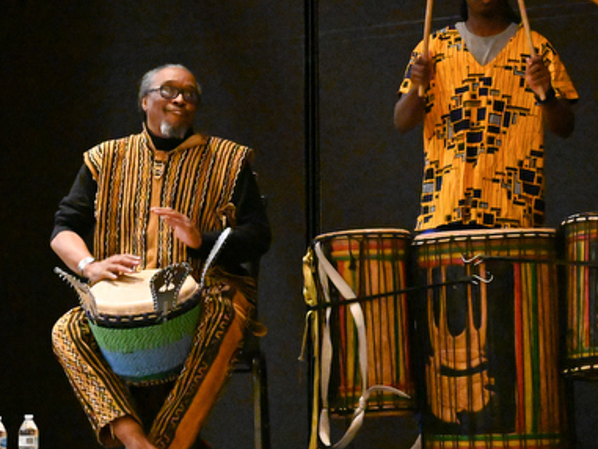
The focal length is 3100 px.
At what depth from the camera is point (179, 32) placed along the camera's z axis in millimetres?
14153

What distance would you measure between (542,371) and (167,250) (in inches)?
46.2

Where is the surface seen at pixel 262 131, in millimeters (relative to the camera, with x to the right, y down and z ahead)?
(-156, -403, 13405)

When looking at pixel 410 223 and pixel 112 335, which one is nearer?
pixel 112 335

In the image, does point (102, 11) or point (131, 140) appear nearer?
point (131, 140)

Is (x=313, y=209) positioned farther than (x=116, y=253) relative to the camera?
Yes

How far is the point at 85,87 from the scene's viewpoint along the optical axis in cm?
1477

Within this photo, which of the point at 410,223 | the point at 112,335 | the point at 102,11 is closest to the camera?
the point at 112,335

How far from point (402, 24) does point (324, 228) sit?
971 mm

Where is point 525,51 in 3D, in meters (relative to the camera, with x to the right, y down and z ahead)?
(0.70, -0.54, 9.65)

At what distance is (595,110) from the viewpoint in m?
11.4

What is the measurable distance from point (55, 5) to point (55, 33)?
139mm

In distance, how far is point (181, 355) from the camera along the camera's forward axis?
887cm

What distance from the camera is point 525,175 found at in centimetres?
961

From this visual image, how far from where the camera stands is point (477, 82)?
31.6 ft

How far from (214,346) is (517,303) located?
3.13 ft

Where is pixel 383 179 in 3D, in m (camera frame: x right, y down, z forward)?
(0.34, -0.18, 12.61)

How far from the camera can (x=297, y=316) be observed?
1319 cm

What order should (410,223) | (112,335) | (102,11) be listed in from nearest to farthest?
(112,335) → (410,223) → (102,11)

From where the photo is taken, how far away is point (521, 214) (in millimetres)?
9617

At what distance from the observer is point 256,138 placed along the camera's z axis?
13438mm

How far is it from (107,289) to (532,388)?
1.34 metres

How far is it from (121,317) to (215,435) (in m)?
5.05
